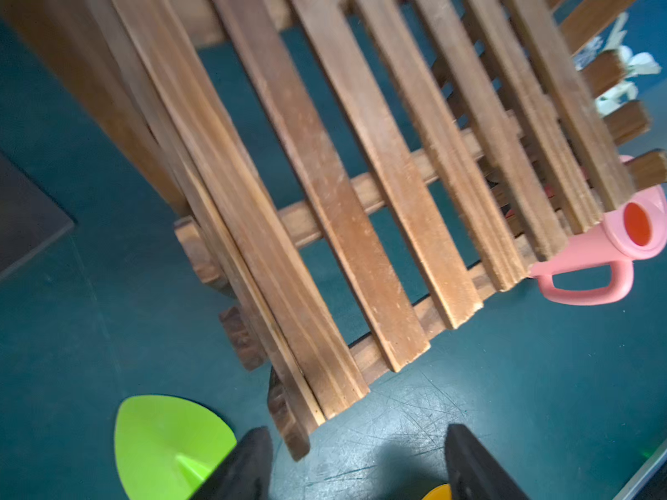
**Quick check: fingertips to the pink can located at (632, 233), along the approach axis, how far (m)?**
0.185 m

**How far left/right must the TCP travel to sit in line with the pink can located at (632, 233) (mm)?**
right by 257 mm

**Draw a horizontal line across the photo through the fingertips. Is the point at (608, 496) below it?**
yes

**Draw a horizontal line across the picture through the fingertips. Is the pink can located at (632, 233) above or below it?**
above

